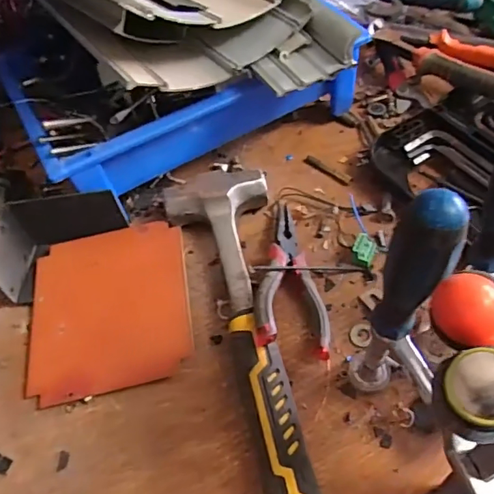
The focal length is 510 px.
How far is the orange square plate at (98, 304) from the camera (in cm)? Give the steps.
Edge pixels: (110, 231), (110, 392)
Physical size ≈ 13.0 cm
Apparent size = 392 - 231 = 161 px
Distance = focal length · physical size / apparent size = 510 · 13.0 / 161 = 41.2 cm
